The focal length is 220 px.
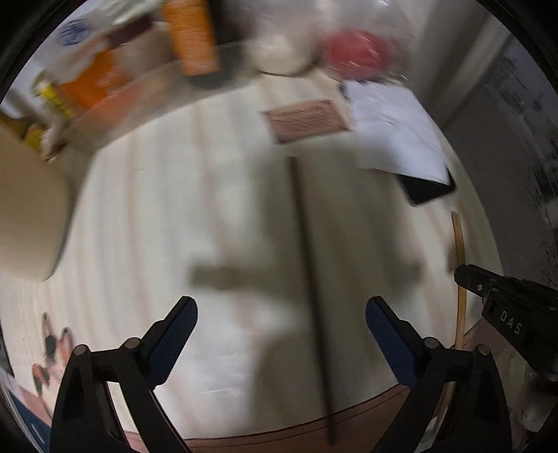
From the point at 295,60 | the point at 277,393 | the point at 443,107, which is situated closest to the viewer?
the point at 277,393

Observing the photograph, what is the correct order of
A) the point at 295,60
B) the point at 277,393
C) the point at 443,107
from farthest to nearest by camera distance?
the point at 443,107, the point at 295,60, the point at 277,393

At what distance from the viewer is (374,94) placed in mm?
175

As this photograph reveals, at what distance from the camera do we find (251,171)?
166 mm

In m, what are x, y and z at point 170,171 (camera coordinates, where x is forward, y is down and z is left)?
(0.167, -0.058, 0.099)

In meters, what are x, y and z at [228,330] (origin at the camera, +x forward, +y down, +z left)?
(0.140, 0.068, 0.038)

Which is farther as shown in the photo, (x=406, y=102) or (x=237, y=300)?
(x=406, y=102)

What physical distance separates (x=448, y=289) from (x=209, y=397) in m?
0.226

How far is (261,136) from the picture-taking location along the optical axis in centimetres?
17.5

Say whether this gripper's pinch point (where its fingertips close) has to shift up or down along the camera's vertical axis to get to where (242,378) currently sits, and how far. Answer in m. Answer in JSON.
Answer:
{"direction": "down", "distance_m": 0.072}

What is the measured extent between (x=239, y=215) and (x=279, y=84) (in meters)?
0.157

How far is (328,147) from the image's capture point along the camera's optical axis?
0.173 m

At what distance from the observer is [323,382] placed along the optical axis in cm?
13.2

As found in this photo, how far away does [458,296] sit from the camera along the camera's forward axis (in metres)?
0.145

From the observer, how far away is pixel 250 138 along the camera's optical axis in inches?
6.84

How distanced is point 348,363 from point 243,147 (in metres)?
0.196

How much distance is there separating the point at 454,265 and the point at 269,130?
216 millimetres

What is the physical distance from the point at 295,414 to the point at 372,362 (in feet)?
0.244

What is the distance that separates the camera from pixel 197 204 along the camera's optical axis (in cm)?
16.0

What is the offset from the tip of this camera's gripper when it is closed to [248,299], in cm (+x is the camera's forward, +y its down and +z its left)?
(1.5, 1.0, 2.3)

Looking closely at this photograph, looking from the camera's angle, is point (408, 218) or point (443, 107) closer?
point (408, 218)

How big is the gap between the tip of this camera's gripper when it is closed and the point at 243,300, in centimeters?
3.2

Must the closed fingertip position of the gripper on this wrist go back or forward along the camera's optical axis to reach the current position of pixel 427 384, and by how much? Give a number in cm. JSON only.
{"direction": "back", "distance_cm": 8.8}

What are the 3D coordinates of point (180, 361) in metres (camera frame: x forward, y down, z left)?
(0.134, 0.099, 0.080)

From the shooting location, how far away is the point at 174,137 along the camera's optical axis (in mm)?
175

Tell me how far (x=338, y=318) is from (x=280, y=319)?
0.138 feet
